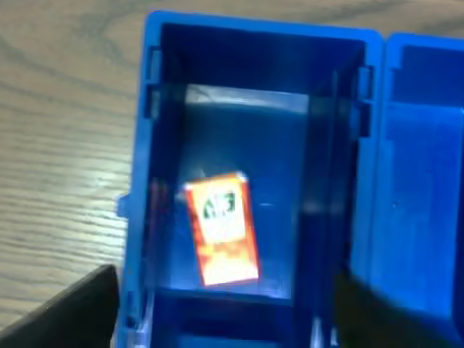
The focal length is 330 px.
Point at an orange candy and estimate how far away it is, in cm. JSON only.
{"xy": [224, 243], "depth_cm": 17.9}
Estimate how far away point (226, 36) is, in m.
0.14
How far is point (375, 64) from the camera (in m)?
0.14
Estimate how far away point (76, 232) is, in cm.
21.5
